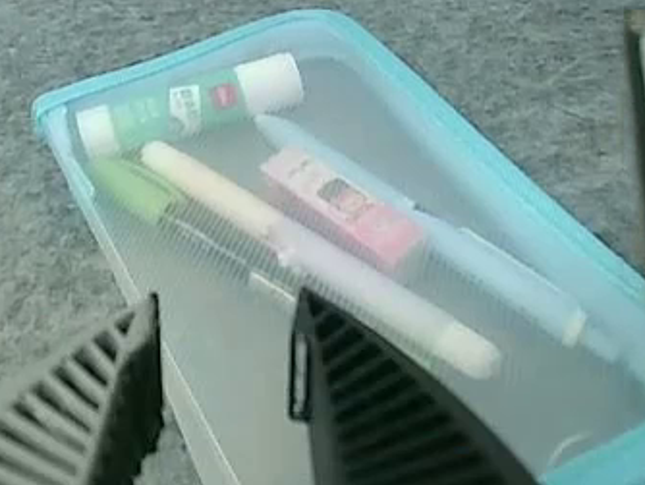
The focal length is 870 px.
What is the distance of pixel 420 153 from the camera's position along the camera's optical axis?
275 mm

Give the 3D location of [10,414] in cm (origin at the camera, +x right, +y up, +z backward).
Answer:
(-3.6, -2.0, -10.0)

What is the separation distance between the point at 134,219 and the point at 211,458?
8.2 cm

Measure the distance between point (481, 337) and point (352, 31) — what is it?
127mm

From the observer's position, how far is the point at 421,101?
285 mm

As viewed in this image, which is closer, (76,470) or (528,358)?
(76,470)

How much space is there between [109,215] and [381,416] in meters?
0.19

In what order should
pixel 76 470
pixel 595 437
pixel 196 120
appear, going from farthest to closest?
1. pixel 196 120
2. pixel 595 437
3. pixel 76 470

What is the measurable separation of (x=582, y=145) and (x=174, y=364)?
0.14m

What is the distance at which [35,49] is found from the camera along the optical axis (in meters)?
0.33

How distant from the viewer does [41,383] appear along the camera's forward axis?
0.11 m

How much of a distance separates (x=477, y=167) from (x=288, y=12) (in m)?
0.10

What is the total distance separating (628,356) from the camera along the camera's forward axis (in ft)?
0.75

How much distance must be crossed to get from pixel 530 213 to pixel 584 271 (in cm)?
2.3

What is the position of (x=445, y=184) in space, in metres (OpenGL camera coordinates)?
(0.037, 0.018, -0.267)

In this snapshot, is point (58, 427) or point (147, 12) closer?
point (58, 427)

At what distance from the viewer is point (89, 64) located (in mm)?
322

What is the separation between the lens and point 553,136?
0.884 feet

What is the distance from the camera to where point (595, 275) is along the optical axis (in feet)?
0.79

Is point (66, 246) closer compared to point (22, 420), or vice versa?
point (22, 420)

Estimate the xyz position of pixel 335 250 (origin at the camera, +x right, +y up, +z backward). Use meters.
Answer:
(0.003, -0.002, -0.240)

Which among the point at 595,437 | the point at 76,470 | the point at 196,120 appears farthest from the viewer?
the point at 196,120

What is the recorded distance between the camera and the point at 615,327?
0.768 feet
